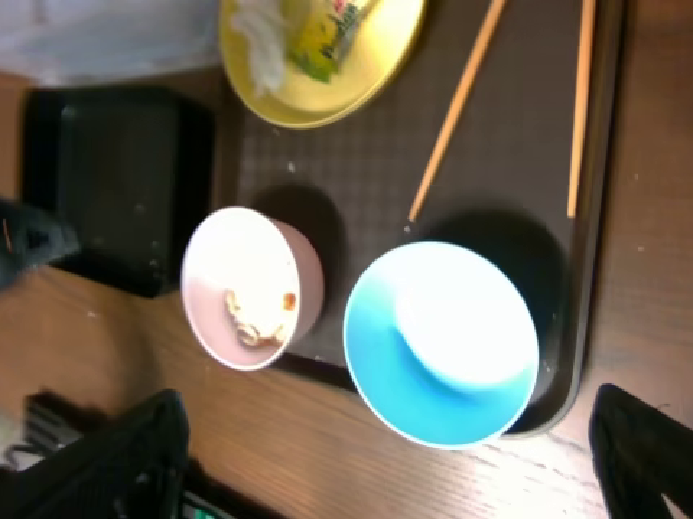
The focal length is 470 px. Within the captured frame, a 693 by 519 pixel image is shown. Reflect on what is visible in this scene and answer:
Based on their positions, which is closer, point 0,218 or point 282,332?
point 0,218

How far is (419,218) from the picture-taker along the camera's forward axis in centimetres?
31.6

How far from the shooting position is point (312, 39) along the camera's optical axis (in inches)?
13.54

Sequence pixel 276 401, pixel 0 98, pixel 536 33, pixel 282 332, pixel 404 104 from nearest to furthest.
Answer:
pixel 536 33 < pixel 404 104 < pixel 282 332 < pixel 276 401 < pixel 0 98

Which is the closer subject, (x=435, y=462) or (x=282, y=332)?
(x=435, y=462)

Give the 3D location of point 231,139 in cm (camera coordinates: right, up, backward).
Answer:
(-9.8, 10.4, -41.0)

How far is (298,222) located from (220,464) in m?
0.245

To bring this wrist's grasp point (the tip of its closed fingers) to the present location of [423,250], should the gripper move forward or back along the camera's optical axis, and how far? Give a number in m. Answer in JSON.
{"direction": "forward", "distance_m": 0.173}

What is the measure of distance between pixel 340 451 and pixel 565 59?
0.315 metres

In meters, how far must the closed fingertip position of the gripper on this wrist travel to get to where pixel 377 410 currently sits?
0.201

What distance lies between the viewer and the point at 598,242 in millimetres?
258

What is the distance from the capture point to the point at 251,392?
1.370ft

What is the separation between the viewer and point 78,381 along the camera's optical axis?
57.6 cm

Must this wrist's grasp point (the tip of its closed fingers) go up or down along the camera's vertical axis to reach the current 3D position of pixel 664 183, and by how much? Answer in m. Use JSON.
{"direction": "up", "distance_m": 0.075}

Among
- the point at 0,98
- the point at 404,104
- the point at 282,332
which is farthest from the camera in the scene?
the point at 0,98

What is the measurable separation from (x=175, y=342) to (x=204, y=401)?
0.065 m

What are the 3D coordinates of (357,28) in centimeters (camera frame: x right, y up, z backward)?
(0.8, 16.5, -33.3)

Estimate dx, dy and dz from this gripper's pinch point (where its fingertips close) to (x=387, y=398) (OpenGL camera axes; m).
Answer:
(0.020, -0.054, -0.201)

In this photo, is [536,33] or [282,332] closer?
[536,33]

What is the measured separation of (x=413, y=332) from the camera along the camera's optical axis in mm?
317

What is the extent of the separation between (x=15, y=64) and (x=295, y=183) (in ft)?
1.166

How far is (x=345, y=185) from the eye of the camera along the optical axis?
1.143ft

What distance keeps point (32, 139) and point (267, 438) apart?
1.391 ft

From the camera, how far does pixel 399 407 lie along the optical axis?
29.3 cm

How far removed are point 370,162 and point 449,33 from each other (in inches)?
3.89

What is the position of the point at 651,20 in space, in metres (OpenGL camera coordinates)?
(0.164, 0.128, -0.237)

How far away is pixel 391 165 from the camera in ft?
1.068
